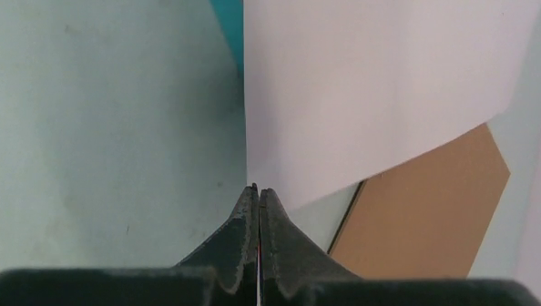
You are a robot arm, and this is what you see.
Pixel (505,51) has a depth from the camera of 39 cm.
Pixel (255,22) and pixel (453,91) sit about 22 cm from each other.
Pixel (71,48) is at a depth of 13 cm.
The camera's distance to pixel (517,107) comes out to 47 cm.
